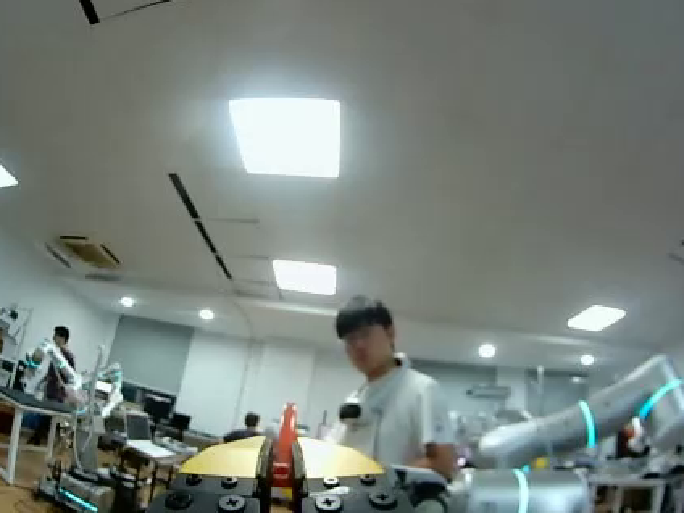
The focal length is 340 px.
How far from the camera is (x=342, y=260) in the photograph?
3083 mm

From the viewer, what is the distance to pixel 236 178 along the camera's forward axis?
2218 millimetres

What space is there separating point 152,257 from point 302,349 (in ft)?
8.46

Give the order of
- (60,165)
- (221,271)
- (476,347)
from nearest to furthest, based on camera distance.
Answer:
(60,165), (221,271), (476,347)

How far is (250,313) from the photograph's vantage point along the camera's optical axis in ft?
14.12

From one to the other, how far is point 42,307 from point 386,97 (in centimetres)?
517.0

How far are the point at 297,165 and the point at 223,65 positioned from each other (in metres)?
0.76

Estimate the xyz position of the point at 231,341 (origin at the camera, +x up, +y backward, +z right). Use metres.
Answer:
(-1.297, -4.942, -1.684)

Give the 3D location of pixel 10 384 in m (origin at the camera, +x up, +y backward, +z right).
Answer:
(-1.569, -2.605, -4.239)

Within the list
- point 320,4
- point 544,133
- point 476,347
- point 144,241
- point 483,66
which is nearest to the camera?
point 320,4

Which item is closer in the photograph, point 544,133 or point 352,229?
point 544,133

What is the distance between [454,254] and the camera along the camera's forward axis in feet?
9.16

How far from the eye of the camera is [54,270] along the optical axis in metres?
3.79

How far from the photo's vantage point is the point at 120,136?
1.81 meters

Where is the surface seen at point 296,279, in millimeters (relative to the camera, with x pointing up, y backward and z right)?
(-240, -3484, -470)

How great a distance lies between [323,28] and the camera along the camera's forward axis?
1.28 m

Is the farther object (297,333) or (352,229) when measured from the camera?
(297,333)

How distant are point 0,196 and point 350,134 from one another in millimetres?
3627

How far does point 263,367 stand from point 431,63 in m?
4.53

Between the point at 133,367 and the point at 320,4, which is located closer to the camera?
the point at 320,4

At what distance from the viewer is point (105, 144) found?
6.117ft

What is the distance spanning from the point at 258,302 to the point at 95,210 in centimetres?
217.6

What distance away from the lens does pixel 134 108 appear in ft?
5.34
